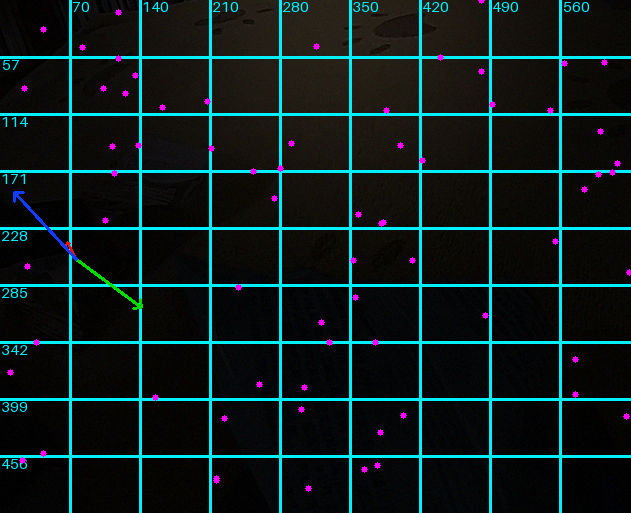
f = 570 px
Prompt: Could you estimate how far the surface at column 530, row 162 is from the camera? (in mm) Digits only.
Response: 211

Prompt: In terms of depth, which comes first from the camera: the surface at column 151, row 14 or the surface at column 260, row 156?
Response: surface at column 260, row 156

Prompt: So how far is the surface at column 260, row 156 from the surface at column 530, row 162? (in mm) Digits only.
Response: 125

